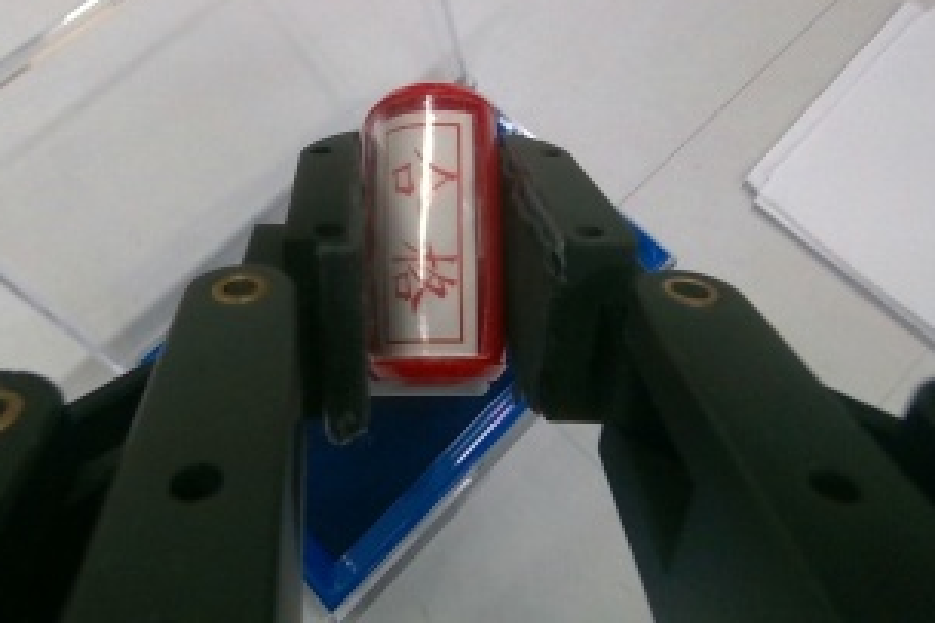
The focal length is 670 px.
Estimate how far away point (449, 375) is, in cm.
10.1
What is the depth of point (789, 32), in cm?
23.4
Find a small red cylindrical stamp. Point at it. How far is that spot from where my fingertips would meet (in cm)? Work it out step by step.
Where the fingertips would meet: pixel (412, 226), depth ≈ 10.8 cm
Small red cylindrical stamp: pixel (430, 167), depth ≈ 10.4 cm
Forward = object depth − fingertip depth = 10.4 − 10.8 = -0.4 cm
Right of the fingertips ≈ 0.3 cm
Down from the fingertips ≈ -0.9 cm
Total distance = √(forward² + right² + down²) = √((-0.4)² + 0.3² + (-0.9)²) = 1.0 cm
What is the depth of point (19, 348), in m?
0.201
